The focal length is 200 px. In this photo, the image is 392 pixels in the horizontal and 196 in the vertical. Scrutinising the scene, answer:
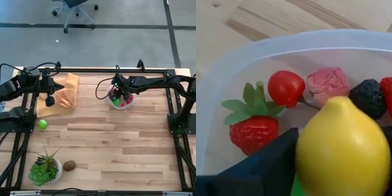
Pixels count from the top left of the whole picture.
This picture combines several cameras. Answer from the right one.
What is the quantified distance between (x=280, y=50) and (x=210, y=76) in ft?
0.20

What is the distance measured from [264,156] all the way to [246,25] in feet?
0.43

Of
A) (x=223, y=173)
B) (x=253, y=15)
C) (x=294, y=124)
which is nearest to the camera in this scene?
(x=223, y=173)

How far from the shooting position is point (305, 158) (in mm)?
78

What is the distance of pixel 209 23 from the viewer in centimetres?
17.8

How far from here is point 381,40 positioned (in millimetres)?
147

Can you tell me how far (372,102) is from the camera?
11.9cm

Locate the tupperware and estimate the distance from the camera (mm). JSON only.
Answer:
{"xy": [205, 96], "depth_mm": 170}

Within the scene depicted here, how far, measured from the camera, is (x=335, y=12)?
6.21 inches

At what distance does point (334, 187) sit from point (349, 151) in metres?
0.01

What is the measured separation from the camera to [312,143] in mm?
77

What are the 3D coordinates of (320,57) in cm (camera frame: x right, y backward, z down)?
(2.1, -15.4, -3.2)

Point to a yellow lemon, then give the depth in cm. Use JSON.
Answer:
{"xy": [343, 150], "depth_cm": 7.1}

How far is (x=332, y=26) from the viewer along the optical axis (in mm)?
157

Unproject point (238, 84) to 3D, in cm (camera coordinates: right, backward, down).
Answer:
(-4.3, -16.5, -1.1)

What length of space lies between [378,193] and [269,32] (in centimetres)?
14.2

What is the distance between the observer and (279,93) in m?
0.13

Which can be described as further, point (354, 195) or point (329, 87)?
point (329, 87)

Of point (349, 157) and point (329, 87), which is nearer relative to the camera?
point (349, 157)
